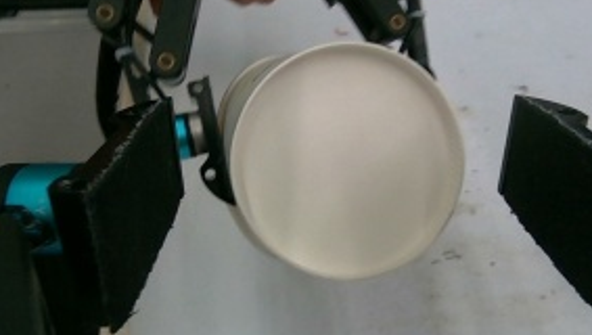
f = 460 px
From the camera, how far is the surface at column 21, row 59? Its depth is about 1.251 meters.
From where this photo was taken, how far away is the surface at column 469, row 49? Its depth is about 0.333 meters.
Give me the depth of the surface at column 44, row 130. Roughly 1.105 meters from the viewpoint.
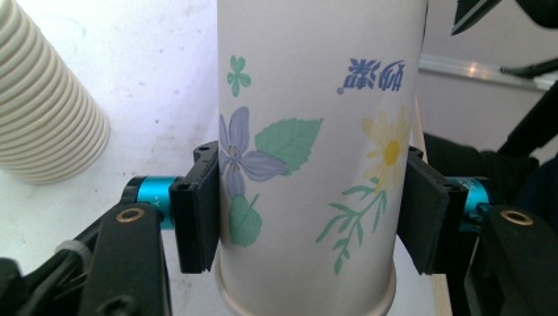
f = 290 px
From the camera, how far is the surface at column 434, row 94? Its depth is about 0.984 meters.
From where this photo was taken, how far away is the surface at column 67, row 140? Its depth is about 0.179 meters.
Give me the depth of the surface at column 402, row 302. Roughly 0.163 meters from the viewpoint.
